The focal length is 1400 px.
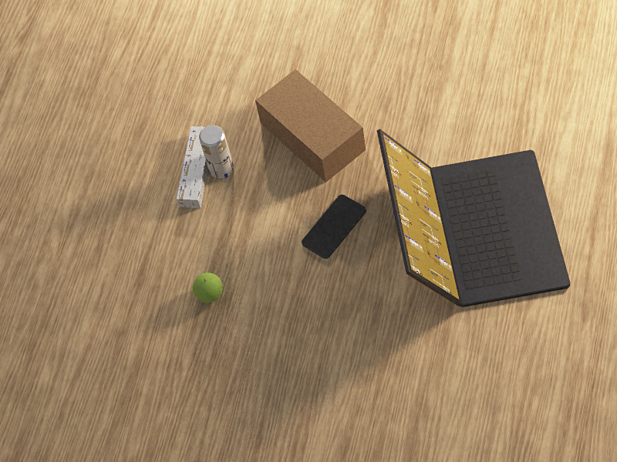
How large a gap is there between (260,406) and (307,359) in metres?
0.131

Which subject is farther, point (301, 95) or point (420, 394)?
point (301, 95)

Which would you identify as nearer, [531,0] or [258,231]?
[258,231]

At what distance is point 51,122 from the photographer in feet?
10.143

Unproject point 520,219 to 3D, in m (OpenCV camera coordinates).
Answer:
(0.430, -0.023, 2.833)

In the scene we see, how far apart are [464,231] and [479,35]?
0.505 meters

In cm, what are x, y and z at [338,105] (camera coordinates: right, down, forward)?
(6.2, -26.2, 292.7)

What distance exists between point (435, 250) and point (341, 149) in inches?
12.21

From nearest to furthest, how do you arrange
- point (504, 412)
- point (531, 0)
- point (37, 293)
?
1. point (504, 412)
2. point (37, 293)
3. point (531, 0)

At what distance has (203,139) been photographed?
286.4cm

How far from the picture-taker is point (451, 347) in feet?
8.932

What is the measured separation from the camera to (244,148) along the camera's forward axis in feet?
9.854

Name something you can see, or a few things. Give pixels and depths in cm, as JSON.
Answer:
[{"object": "phone", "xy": [333, 226], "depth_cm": 287.5}, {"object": "can", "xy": [216, 152], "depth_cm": 287.7}]

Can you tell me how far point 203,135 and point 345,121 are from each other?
0.294 meters

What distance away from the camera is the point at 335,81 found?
3.067m

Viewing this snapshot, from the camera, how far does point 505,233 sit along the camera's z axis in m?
2.820

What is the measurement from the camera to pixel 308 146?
288.3 centimetres

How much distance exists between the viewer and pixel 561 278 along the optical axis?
275.8cm
